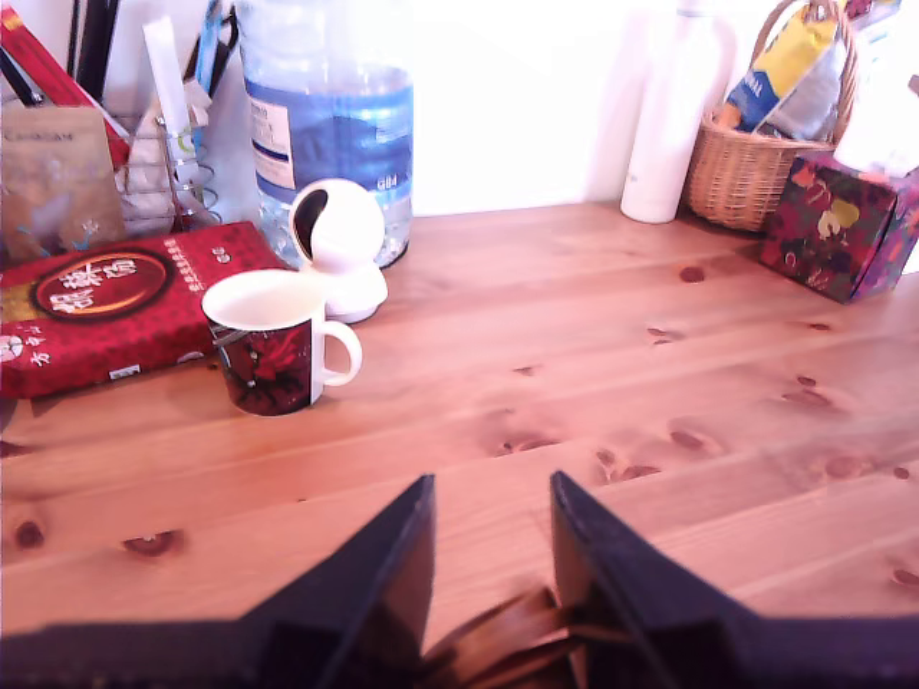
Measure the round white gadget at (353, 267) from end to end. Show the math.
Physical size ~ 11.5 cm
Edges: (319, 182), (372, 314)
Apparent size = sqrt((372 - 319)**2 + (314 - 182)**2) = 142 px
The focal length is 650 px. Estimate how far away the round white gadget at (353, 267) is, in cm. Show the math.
Depth = focal length * physical size / apparent size = 650 * 11.5 / 142 = 52.6 cm
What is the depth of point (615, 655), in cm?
8.3
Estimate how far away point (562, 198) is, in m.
0.836
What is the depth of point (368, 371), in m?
0.508
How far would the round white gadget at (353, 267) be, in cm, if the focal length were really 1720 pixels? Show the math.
Depth = focal length * physical size / apparent size = 1720 * 11.5 / 142 = 139.3 cm
